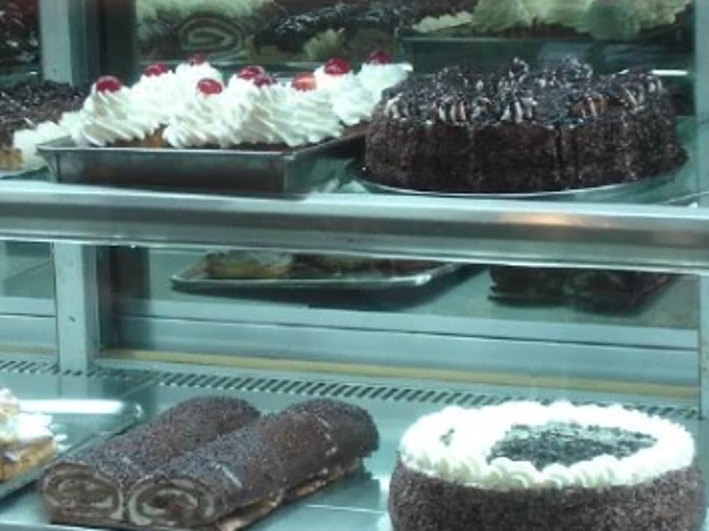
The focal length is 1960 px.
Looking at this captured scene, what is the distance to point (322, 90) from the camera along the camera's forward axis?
3.22m

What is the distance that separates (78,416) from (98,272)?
0.39 metres

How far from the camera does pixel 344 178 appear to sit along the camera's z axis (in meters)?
3.12

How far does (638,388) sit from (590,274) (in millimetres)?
214

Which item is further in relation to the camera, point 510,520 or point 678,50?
point 678,50

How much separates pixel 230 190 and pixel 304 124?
0.62 ft

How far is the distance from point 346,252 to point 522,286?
767mm

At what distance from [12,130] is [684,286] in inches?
46.6

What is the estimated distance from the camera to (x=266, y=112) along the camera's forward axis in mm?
3082

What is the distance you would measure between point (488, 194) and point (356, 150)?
1.05ft

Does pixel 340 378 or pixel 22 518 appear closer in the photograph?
pixel 22 518

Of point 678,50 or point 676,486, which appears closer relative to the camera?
point 676,486

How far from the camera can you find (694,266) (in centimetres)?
266

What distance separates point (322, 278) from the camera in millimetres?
3655

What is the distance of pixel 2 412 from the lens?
3.27 meters

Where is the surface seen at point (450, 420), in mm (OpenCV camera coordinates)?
(147, 238, 3049)

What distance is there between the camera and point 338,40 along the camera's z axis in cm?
356

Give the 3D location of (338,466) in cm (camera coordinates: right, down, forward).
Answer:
(-3, 32, 317)

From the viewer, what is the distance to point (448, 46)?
3488 mm

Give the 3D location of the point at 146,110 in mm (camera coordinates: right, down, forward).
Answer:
(-337, -252, 3169)

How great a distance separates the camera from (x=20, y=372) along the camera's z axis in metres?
3.80
